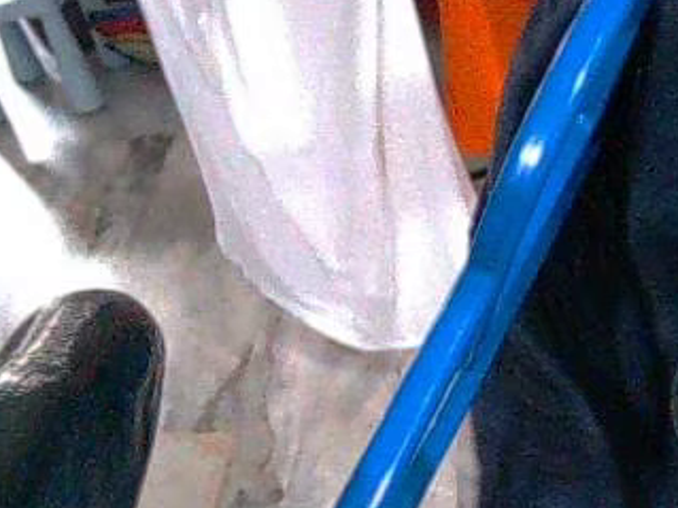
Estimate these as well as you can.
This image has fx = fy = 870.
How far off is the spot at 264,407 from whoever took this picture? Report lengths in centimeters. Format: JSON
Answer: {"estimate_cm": 116.6}
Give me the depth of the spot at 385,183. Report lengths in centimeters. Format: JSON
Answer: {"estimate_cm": 94.5}
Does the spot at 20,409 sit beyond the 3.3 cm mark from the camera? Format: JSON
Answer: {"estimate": true}
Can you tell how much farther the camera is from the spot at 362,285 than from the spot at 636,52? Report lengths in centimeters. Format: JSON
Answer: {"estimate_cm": 88.8}
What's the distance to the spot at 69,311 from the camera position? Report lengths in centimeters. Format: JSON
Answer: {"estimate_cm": 8.9}
